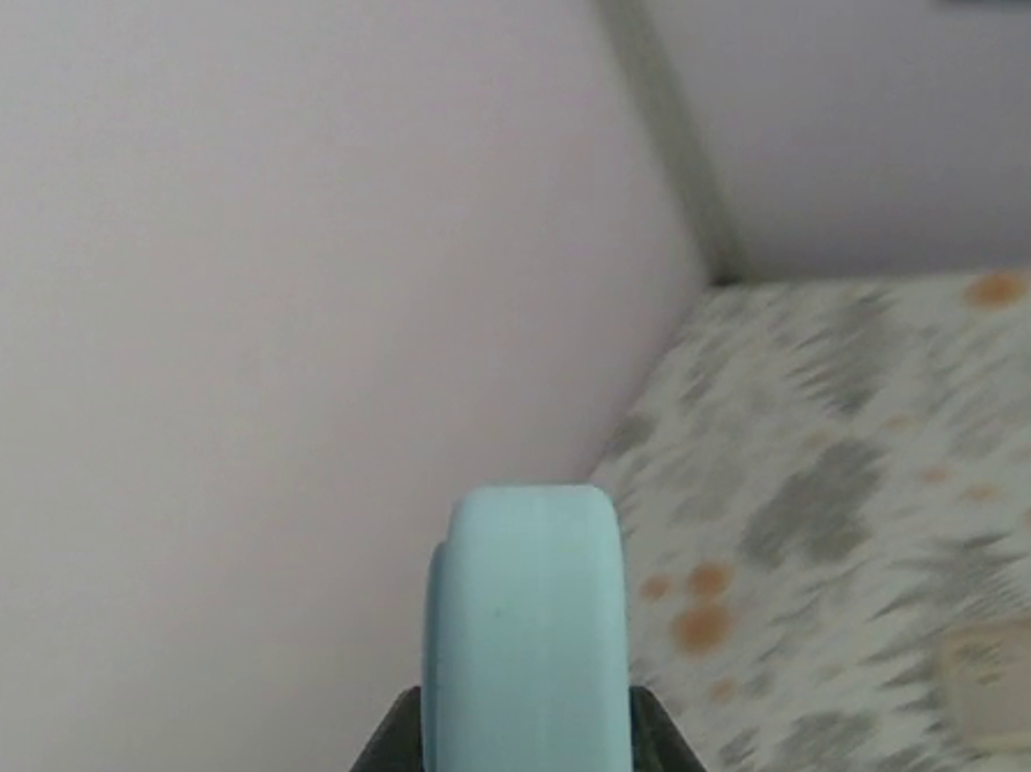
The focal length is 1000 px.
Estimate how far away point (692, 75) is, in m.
0.89
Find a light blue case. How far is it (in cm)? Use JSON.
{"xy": [525, 680], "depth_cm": 6.5}
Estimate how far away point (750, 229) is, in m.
0.96
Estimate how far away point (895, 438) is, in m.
0.71
